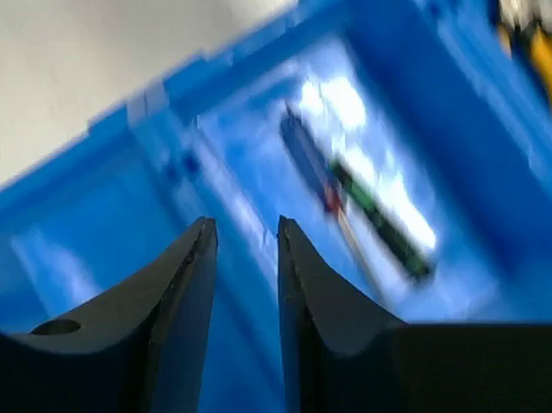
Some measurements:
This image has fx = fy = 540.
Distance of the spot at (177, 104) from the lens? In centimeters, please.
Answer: Approximately 32.6 centimeters.
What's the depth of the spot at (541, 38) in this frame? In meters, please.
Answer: Roughly 0.345 meters from the viewpoint.
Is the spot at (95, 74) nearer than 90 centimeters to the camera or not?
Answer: Yep
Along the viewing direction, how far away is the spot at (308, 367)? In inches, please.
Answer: That's 2.7 inches.
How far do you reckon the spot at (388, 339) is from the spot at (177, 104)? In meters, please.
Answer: Approximately 0.304 meters.
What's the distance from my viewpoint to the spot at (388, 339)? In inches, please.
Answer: Estimated at 1.5 inches.
